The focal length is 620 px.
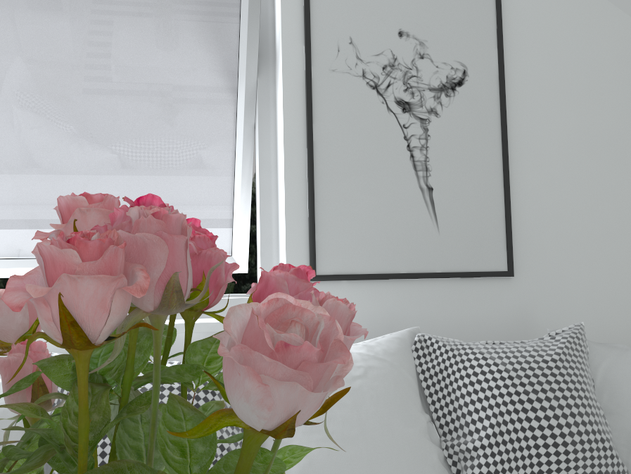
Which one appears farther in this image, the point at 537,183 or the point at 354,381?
the point at 537,183

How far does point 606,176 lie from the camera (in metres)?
2.30

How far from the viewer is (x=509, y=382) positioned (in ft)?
5.27

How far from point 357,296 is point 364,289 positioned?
32 mm

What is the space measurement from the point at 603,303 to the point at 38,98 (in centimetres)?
210

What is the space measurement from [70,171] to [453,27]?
4.78 ft

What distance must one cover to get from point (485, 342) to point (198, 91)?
1275 mm

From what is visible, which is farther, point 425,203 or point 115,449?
point 425,203

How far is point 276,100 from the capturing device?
219cm

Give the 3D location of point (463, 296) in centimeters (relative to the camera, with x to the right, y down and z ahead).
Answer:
(50, 20, 215)

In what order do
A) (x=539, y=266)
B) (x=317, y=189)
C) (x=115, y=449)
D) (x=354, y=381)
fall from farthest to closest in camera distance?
(x=539, y=266), (x=317, y=189), (x=354, y=381), (x=115, y=449)

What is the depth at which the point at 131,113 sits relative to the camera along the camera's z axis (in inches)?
85.8

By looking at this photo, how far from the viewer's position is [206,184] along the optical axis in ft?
7.72

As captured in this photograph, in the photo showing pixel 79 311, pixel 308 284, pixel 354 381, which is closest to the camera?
pixel 79 311

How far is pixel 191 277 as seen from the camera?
36 centimetres

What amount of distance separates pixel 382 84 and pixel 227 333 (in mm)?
1954

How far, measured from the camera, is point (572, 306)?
2.24m

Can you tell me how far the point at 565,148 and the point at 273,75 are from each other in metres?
1.08

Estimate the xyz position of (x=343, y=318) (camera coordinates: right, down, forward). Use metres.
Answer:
(0.02, 0.05, 0.40)

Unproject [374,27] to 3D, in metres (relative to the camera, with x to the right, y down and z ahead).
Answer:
(0.20, -0.72, 2.14)

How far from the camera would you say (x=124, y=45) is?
6.81 feet

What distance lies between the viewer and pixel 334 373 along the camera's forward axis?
0.27 meters
